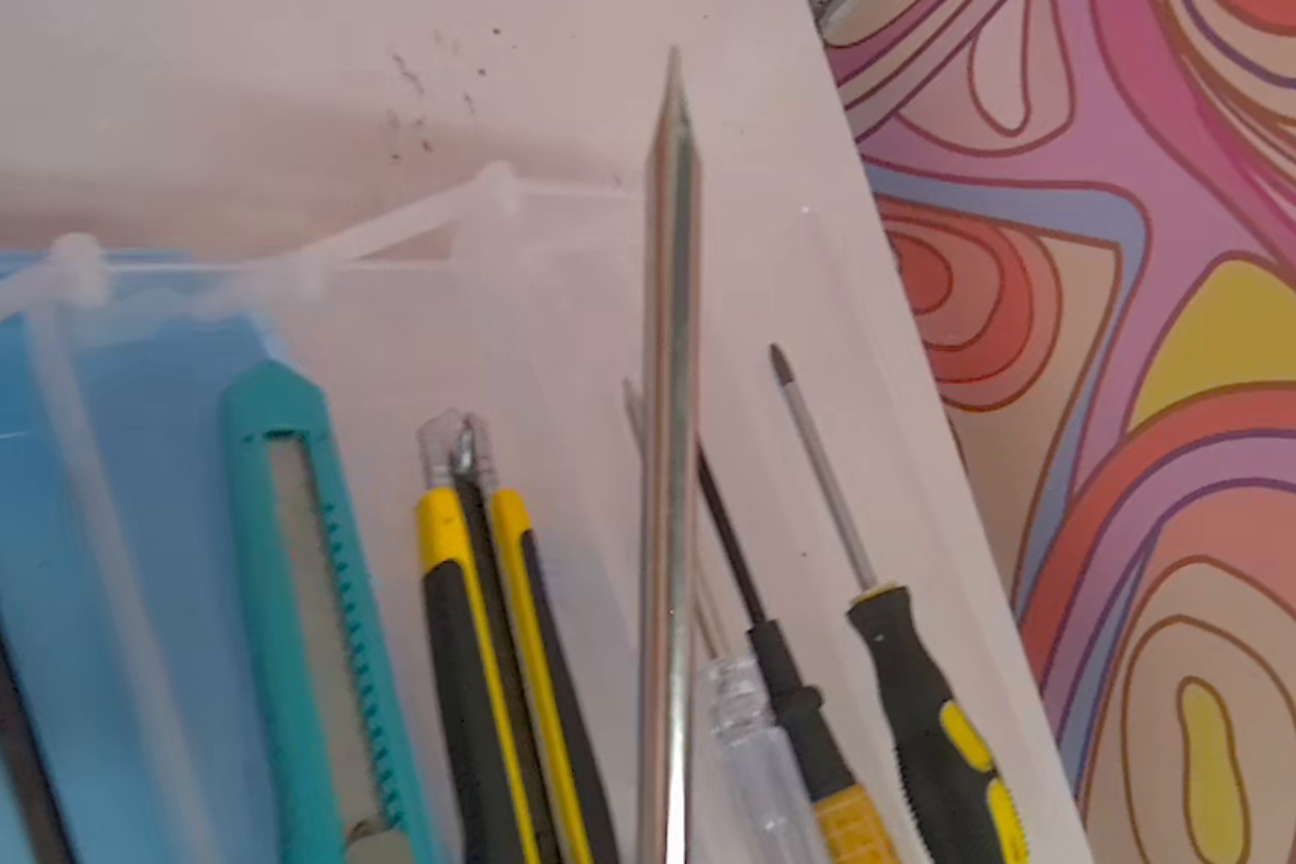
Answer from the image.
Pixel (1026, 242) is 1.8 inches above the work surface.
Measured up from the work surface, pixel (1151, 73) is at 5.4 inches.
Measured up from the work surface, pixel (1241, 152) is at 6.4 inches.
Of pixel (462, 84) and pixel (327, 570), pixel (327, 570) is higher.
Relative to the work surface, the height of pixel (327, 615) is 3.4 inches.
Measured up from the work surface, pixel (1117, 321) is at 3.1 inches.
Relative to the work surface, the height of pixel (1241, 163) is 6.3 inches.
